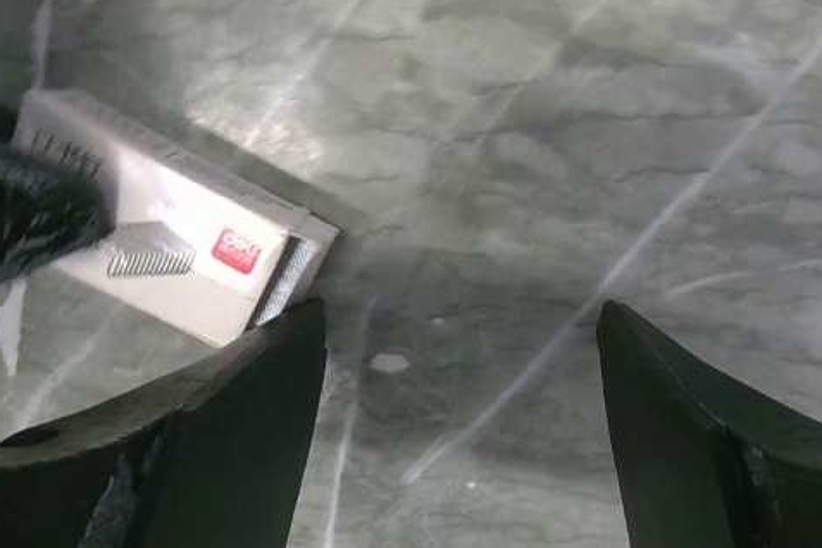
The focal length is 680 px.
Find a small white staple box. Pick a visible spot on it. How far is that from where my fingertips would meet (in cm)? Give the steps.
Where the fingertips would meet: pixel (460, 318), depth ≈ 14.9 cm
Small white staple box: pixel (209, 254), depth ≈ 13.0 cm
Ahead = object depth - fingertip depth = 13.0 - 14.9 = -1.9 cm
Right of the fingertips ≈ -4.7 cm
Down from the fingertips ≈ -1.5 cm
Total distance = √(ahead² + right² + down²) = √((-1.9)² + (-4.7)² + (-1.5)²) = 5.3 cm
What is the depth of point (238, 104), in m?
0.14
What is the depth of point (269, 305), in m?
0.14
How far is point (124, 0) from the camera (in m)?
0.13
